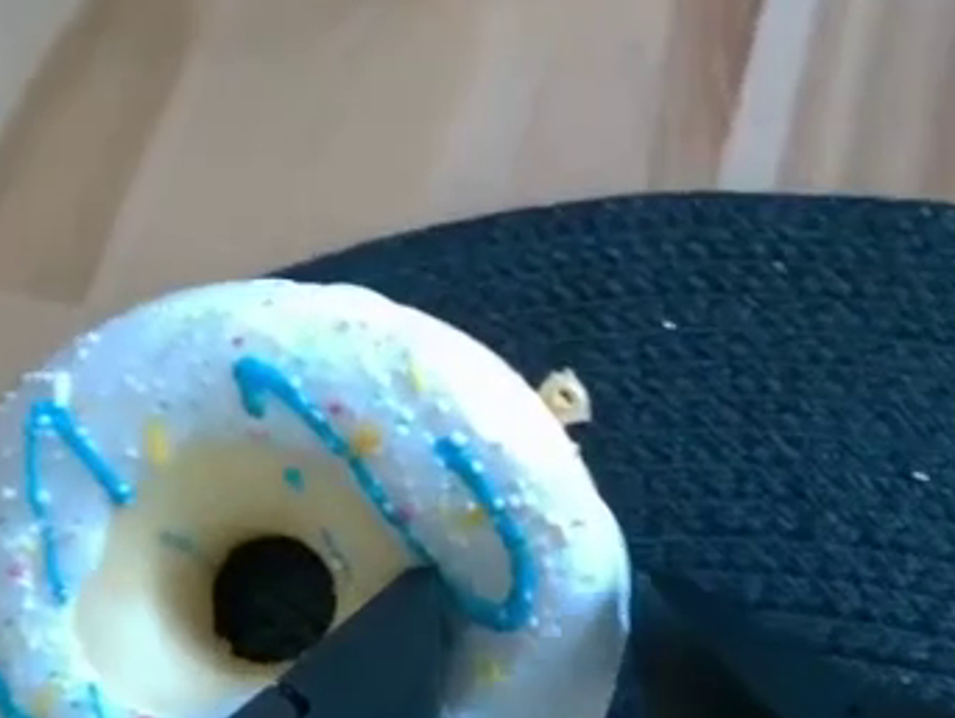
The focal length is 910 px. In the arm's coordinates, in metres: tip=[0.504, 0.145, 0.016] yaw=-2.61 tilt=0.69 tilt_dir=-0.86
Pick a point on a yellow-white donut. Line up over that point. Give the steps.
Yellow-white donut: at (272, 406)
Going straight down, the gripper lands at: (550, 605)
Offset right in the picture ≈ -0.027 m
Offset up in the picture ≈ 0.018 m
Picture right, in the arm's axes = (cos(yaw), sin(yaw)) = (cos(-2.61), sin(-2.61)) = (-0.862, -0.507)
Picture up, in the arm's axes = (-sin(yaw), cos(yaw)) = (0.507, -0.862)
Move = offset right * picture right + offset up * picture up = -0.027 * (-0.862, -0.507) + 0.018 * (0.507, -0.862) = (0.032, -0.002) m
Goal = tip + move = (0.504, 0.145) + (0.032, -0.002) = (0.536, 0.143) m
Length of the move = sqrt(0.032^2 + (-0.002)^2) = 0.032 m
Lined up already (within 0.02 m)? 0.032 >= 0.02, so no
